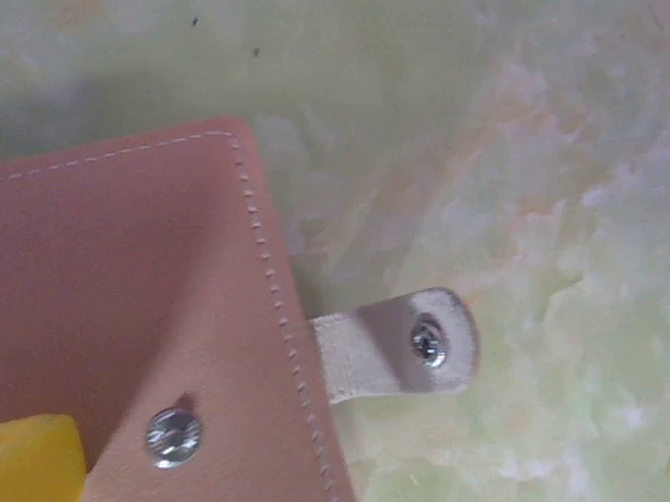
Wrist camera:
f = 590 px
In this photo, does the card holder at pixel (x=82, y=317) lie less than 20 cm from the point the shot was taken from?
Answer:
yep
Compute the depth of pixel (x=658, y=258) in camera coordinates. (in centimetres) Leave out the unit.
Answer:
22.8
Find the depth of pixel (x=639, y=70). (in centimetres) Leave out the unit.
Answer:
24.1
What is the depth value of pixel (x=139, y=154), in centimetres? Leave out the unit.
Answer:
10.8
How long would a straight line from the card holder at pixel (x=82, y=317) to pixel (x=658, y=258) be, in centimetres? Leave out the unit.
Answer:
21.3
